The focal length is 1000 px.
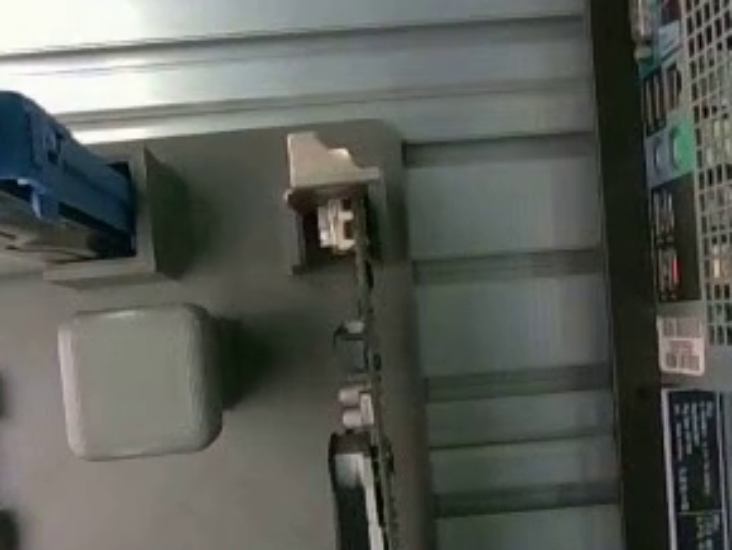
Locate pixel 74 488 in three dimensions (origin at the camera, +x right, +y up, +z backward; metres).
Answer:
(-0.097, -0.071, -0.323)

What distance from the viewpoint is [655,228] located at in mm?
321

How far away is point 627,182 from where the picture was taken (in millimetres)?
324

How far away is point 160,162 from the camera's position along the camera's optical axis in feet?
1.088

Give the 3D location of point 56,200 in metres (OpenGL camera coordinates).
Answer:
(-0.066, 0.016, -0.213)

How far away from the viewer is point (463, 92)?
1.117ft

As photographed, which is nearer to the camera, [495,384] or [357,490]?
[357,490]

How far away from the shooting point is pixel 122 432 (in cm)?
18.8

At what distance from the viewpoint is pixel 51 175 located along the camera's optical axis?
0.669ft

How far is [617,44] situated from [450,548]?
175mm

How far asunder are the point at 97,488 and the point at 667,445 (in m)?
0.188

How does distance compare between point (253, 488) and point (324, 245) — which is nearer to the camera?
point (324, 245)

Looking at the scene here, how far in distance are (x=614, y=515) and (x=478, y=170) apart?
0.413 ft

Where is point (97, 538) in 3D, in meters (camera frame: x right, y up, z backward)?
(-0.089, -0.088, -0.323)

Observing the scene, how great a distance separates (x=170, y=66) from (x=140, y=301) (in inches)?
3.15

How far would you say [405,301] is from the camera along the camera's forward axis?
333mm

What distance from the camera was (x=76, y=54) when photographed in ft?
1.112

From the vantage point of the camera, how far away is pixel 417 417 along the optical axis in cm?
33.2

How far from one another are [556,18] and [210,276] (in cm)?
14.4

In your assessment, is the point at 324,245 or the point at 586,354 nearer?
the point at 324,245

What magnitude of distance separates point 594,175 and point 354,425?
13.2 cm
